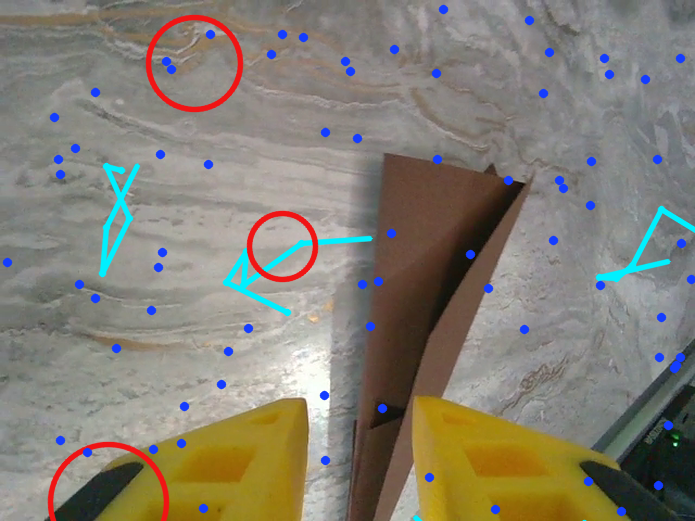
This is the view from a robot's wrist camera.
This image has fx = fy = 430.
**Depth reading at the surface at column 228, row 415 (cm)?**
13.1 centimeters.

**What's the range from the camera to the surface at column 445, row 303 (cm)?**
17.5 centimeters.

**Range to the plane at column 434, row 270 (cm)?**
17.0 centimeters.

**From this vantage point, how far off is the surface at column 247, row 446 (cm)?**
7.1 centimeters.

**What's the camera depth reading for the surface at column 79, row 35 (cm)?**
9.8 centimeters.

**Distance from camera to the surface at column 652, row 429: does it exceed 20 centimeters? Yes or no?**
Yes.

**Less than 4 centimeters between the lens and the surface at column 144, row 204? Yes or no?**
No.

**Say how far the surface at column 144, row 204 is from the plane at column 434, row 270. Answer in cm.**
10.7 centimeters.

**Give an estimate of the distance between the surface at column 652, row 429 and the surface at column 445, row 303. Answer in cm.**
32.8 centimeters.

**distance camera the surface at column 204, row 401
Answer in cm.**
12.6 centimeters.

